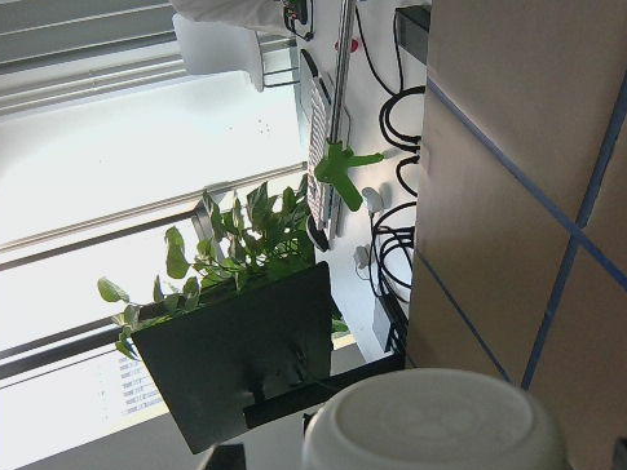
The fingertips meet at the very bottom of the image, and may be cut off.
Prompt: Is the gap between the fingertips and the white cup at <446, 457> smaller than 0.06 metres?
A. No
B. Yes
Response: B

